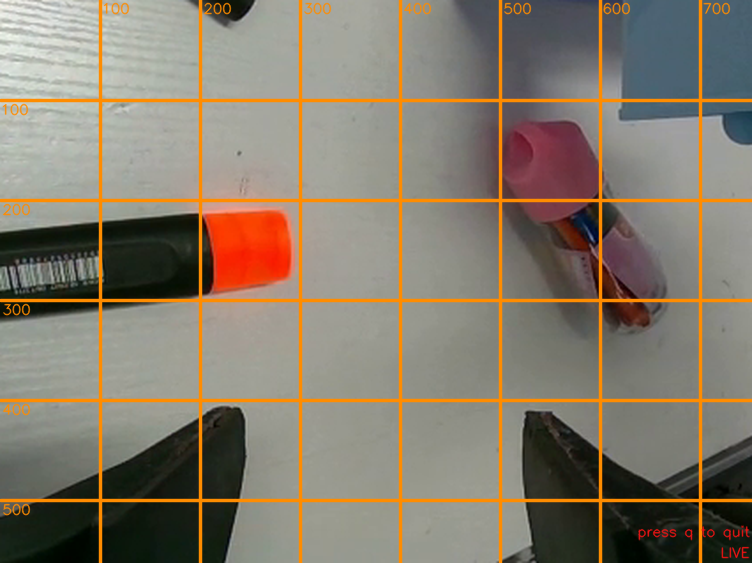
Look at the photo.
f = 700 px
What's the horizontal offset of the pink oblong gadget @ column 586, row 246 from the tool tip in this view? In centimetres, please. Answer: 9.5 to the right
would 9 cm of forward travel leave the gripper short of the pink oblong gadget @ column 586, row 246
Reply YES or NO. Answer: YES
